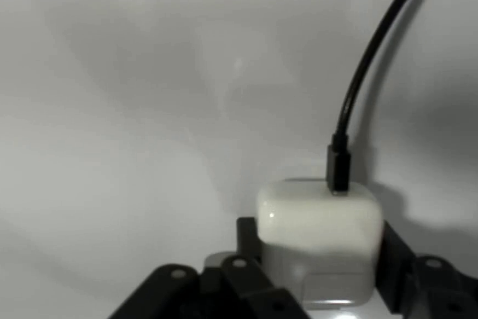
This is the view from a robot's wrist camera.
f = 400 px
To grasp the white adapter, the gripper must open about 4.2 cm.
Relative to the camera, the white adapter sits at a depth of 14.0 cm.
